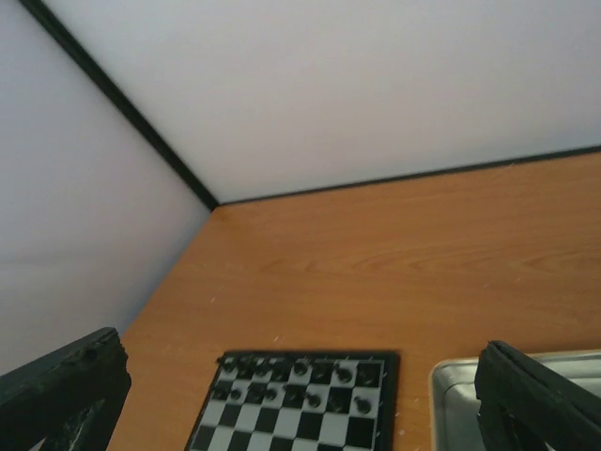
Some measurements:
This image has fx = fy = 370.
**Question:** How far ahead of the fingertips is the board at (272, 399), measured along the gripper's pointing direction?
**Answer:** 24.1 cm or so.

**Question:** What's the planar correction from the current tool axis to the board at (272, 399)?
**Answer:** Go 4.0 cm left and 34.4 cm down.

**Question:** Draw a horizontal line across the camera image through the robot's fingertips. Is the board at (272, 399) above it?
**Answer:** No.

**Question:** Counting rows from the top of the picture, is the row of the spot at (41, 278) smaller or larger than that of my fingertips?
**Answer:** The row number is smaller for the spot at (41, 278).

